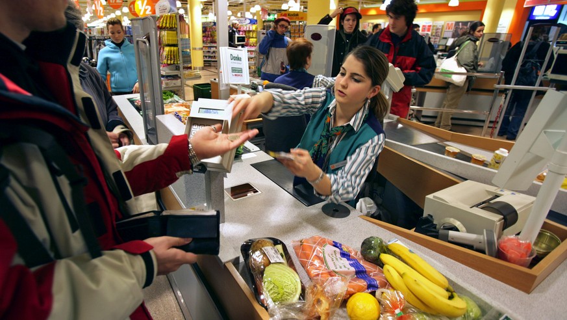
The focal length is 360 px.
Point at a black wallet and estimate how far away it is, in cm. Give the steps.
Position in the image: (176, 228)
Edge pixels: (116, 223), (219, 232)
Apparent size = √((219 - 116)² + (232 - 223)²) = 103 px
Physical size ≈ 21.5 cm
Distance from the camera = focal length × physical size / apparent size = 360 × 21.5 / 103 = 75.1 cm
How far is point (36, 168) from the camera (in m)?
0.545
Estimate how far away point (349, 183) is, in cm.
108.9
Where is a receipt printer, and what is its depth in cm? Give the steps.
Position in the image: (479, 209)
Edge pixels: (425, 205), (530, 211)
Apparent size = √((530 - 425)² + (211 - 205)²) = 105 px
Physical size ≈ 32.9 cm
Distance from the camera = focal length × physical size / apparent size = 360 × 32.9 / 105 = 112.8 cm
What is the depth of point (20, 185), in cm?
53.7
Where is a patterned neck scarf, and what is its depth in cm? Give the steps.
Position in the image: (326, 139)
Edge pixels: (313, 162), (332, 115)
Apparent size = √((332 - 313)² + (162 - 115)²) = 51 px
Physical size ≈ 17.9 cm
Distance from the camera = focal length × physical size / apparent size = 360 × 17.9 / 51 = 126.4 cm
